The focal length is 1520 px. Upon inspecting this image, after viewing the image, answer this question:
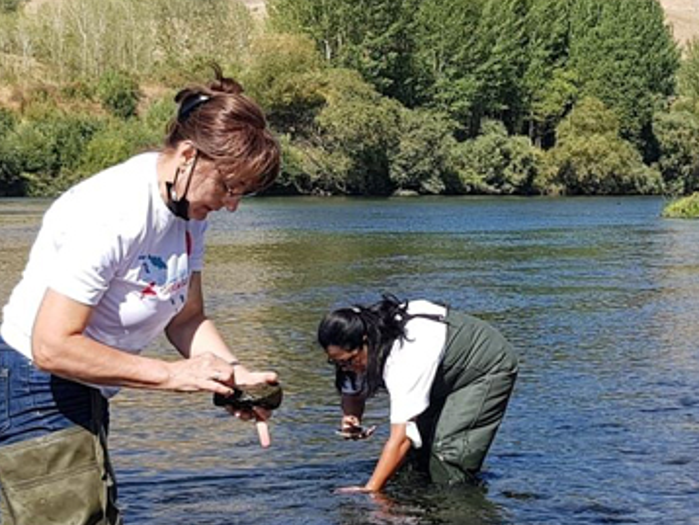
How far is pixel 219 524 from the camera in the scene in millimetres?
10975

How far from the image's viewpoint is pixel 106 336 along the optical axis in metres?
5.86

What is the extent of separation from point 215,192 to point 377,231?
40850 mm

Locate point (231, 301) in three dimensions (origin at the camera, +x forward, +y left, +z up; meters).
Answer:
(26.17, 2.00, -0.67)

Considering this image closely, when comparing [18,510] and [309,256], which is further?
[309,256]

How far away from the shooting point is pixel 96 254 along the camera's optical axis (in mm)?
5450

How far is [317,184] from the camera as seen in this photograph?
248ft

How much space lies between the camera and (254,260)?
35.6 meters

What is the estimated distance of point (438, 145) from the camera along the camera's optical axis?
7858cm

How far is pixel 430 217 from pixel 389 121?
21873 mm

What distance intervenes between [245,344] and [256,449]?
6.96m

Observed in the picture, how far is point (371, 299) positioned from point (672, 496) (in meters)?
13.4

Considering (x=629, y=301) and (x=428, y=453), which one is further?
(x=629, y=301)

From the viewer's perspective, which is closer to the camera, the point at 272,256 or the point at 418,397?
the point at 418,397

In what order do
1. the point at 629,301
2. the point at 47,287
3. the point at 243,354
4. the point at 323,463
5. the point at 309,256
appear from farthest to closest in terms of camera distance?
the point at 309,256 > the point at 629,301 > the point at 243,354 > the point at 323,463 > the point at 47,287

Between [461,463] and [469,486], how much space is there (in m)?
0.41

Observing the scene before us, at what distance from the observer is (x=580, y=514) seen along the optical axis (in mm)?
11307

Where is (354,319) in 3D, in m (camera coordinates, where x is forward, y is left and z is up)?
(9.96, -0.03, -0.37)

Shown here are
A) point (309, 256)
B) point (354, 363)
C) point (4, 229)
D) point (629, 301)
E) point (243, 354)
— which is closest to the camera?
point (354, 363)

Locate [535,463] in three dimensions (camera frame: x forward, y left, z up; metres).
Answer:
(13.15, -1.62, -1.75)

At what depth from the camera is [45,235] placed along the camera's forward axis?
565 centimetres

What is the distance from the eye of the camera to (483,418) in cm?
1132

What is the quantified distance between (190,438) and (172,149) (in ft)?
29.7
